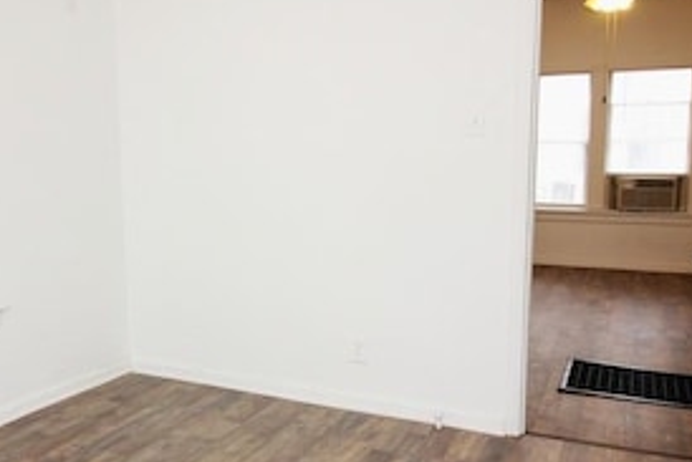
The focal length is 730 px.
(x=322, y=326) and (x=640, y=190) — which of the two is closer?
(x=322, y=326)

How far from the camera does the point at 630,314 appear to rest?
6181 millimetres

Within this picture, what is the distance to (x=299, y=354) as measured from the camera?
158 inches

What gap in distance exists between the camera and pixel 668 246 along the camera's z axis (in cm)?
793

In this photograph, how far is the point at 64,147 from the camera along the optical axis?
12.4ft

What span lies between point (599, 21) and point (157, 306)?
5.64 meters

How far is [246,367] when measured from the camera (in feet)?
13.6

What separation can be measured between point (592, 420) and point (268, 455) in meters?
1.65

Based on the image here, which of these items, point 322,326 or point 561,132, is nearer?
point 322,326

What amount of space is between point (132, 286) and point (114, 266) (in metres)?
0.19

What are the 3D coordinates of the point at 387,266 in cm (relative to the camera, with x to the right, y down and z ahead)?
(18, 18, 378)

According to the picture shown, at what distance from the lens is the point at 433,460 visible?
3311mm

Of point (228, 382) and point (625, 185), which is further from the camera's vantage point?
point (625, 185)

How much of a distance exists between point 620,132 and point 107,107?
5641 millimetres

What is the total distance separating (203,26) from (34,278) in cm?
166

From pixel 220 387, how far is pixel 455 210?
66.2 inches

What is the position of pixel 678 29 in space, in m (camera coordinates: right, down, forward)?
(3.07, -1.92, 7.65)

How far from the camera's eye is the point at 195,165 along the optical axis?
13.5ft

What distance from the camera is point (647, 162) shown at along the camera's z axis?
796cm

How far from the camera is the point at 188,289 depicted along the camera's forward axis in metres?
4.23

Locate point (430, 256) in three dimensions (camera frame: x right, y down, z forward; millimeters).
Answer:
(379, 125, 3684)
